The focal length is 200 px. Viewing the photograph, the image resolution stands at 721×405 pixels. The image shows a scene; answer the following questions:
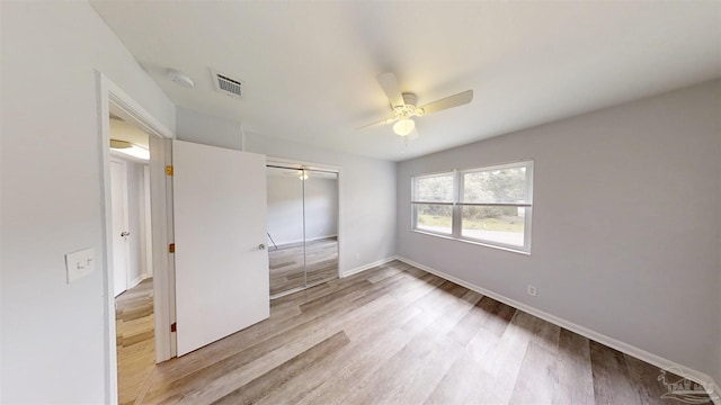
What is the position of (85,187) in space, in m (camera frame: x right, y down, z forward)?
(-1.17, -0.06, 0.84)

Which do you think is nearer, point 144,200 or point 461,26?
point 461,26

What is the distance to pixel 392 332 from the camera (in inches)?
79.8

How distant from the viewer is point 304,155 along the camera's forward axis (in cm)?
287

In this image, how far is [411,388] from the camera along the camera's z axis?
1.46 m

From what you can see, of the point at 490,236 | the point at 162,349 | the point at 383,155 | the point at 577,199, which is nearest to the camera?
the point at 162,349

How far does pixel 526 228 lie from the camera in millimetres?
2398

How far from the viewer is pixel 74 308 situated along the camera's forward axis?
0.81 m

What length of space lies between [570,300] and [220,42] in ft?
12.1

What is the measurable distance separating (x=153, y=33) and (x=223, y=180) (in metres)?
1.13

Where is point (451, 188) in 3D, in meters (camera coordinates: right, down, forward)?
(1.49, -0.23, 3.23)

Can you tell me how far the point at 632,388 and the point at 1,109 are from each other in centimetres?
357

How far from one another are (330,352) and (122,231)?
132 inches

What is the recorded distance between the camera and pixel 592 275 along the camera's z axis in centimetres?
194

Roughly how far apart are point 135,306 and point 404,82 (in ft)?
12.9

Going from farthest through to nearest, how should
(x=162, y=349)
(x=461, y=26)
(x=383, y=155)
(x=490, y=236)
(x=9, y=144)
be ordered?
(x=383, y=155), (x=490, y=236), (x=162, y=349), (x=461, y=26), (x=9, y=144)

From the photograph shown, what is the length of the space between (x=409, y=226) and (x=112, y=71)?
381 cm

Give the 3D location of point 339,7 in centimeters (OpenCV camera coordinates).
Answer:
(-10, -90, 91)

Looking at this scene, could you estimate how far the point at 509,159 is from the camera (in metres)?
2.47

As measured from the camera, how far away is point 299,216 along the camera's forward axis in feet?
11.5

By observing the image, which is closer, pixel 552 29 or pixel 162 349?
pixel 552 29

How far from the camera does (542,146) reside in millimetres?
2207

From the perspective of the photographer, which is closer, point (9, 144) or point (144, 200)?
point (9, 144)
